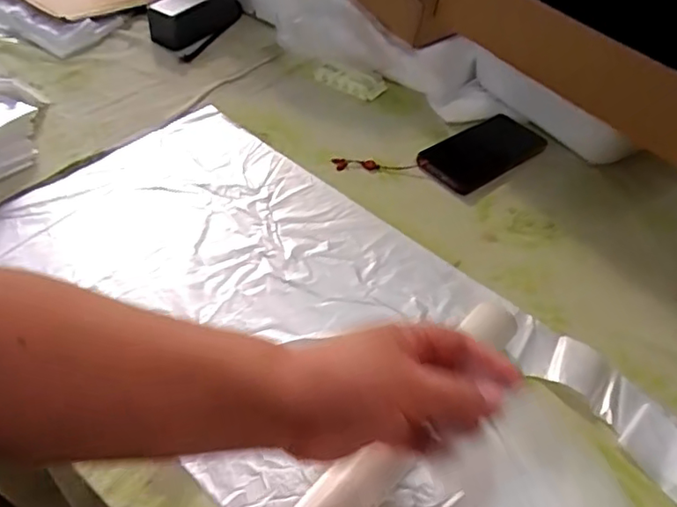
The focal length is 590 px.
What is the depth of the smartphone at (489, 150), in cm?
70.7
